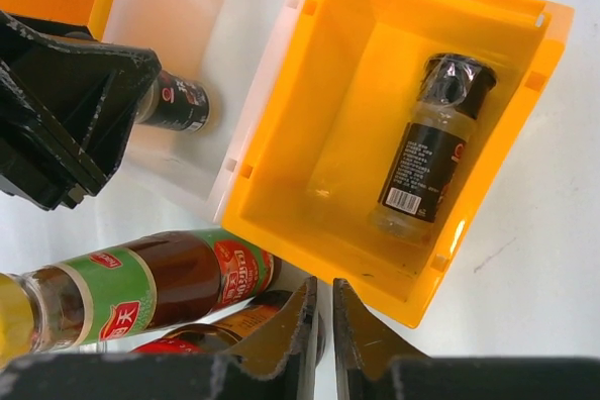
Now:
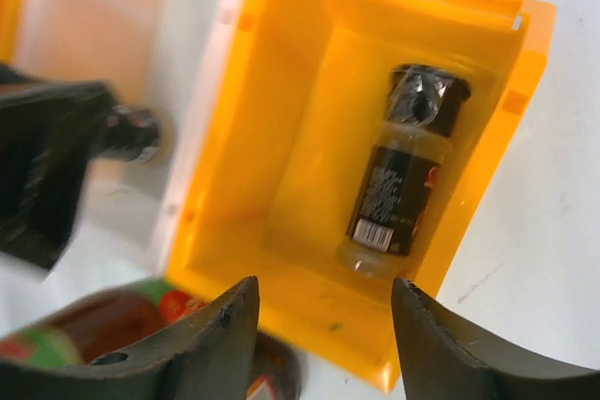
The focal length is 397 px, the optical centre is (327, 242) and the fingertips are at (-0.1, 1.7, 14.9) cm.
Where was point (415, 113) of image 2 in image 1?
[447, 94]
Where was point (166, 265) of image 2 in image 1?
[222, 213]
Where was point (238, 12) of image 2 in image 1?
out of view
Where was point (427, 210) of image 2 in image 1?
[452, 182]
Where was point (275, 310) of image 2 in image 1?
[315, 256]
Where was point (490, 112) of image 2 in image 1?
[510, 98]
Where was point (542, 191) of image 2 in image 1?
[555, 173]
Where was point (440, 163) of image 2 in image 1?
[466, 140]
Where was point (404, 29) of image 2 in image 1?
[440, 25]
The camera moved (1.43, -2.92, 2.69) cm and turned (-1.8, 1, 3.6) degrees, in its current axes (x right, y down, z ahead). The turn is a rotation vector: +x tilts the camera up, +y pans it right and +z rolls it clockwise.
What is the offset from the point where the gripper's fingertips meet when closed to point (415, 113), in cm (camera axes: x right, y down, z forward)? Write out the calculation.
Match in image 1: (447, 94)
Lens distortion: small
Without the rotation = (447, 94) rotated by (1.8, -1, -3.6) degrees = (431, 73)
Shift in y = 73 - 113 = -40 px
Pixels from centre = 73 - 242 = -169 px
Depth = (focal length * move down - pixels from centre * move ahead) / shift = (397 * (-2.92) - (-169) * 2.69) / (-40) = (-1159.24 - (-454.61)) / (-40) = -704.63 / (-40) = 17.6 cm
Right of the camera = (x - centre x) * depth / focal length = (415 - 327) * 17.6 / 397 = 3.9 cm
Down from the camera = (y - centre y) * depth / focal length = (113 - 242) * 17.6 / 397 = -5.7 cm
From the fingertips = (right, down, depth) - fingertips = (3.9, -5.7, 17.6) - (-0.1, 1.7, 14.9) = (4.0, -7.4, 2.7) cm
Between the fingers? no
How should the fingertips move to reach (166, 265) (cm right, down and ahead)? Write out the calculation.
Match in image 1: (222, 213)
Lens distortion: small
Without the rotation = (222, 213) rotated by (1.8, -1, -3.6) degrees = (212, 207)
Shift in y = 207 - 265 = -58 px
Pixels from centre = 207 - 242 = -35 px
Depth = (focal length * move down - pixels from centre * move ahead) / shift = (397 * (-2.92) - (-35) * 2.69) / (-58) = (-1159.24 - (-94.15)) / (-58) = -1065.09 / (-58) = 18.4 cm
Right of the camera = (x - centre x) * depth / focal length = (166 - 327) * 18.4 / 397 = -7.5 cm
Down from the camera = (y - centre y) * depth / focal length = (265 - 242) * 18.4 / 397 = 1.1 cm
From the fingertips = (right, down, depth) - fingertips = (-7.5, 1.1, 18.4) - (-0.1, 1.7, 14.9) = (-7.4, -0.6, 3.5) cm
Between the fingers? no
